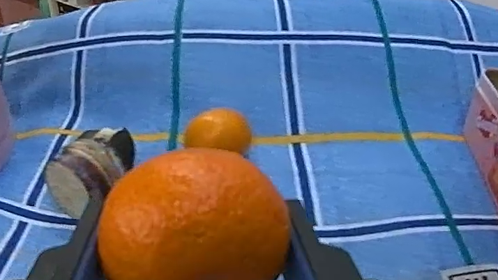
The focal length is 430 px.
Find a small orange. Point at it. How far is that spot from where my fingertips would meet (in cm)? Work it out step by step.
Where the fingertips would meet: pixel (193, 214), depth ≈ 13.1 cm
Small orange: pixel (196, 226), depth ≈ 8.7 cm
Forward = object depth - fingertip depth = 8.7 - 13.1 = -4.4 cm
Right of the fingertips ≈ 0.1 cm
Down from the fingertips ≈ -0.9 cm
Total distance = √(forward² + right² + down²) = √((-4.4)² + 0.1² + (-0.9)²) = 4.5 cm
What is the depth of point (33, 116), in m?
0.315
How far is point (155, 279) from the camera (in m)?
0.086
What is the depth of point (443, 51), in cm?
29.0
